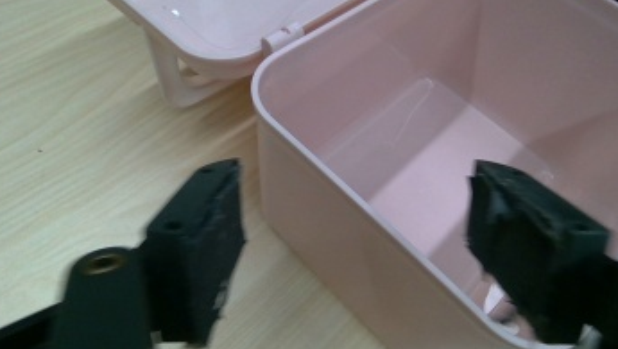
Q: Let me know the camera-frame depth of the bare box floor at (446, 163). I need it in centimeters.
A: 30.7 centimeters
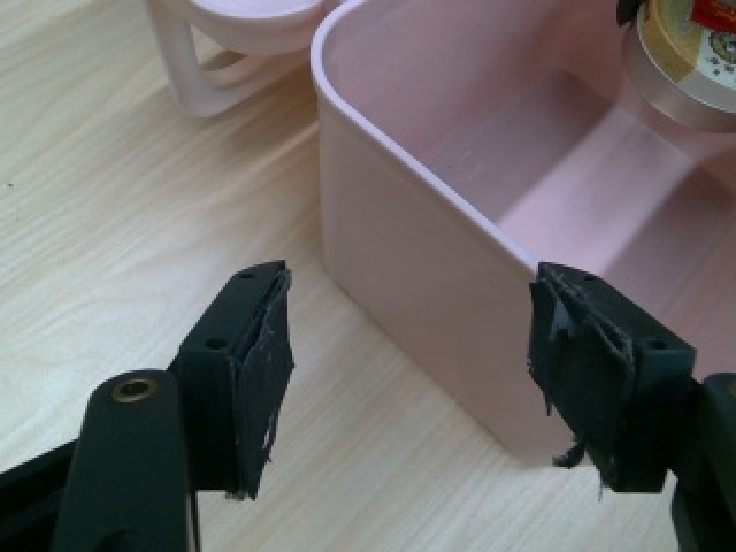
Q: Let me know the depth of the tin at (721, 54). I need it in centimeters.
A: 19.1 centimeters
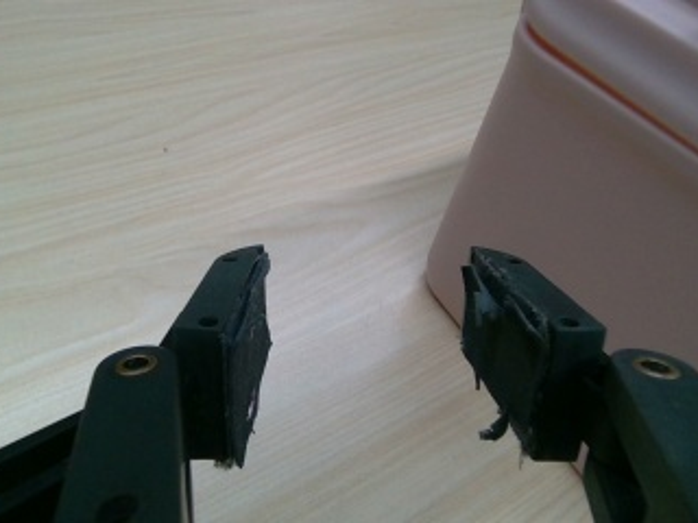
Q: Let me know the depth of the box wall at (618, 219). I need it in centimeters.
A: 13.7 centimeters
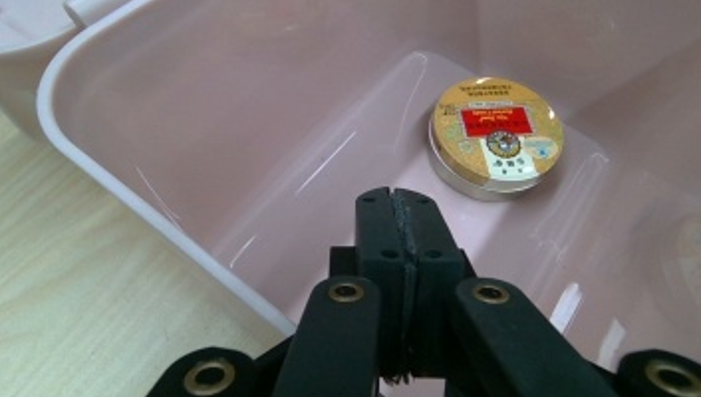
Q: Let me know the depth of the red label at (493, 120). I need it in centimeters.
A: 23.1 centimeters
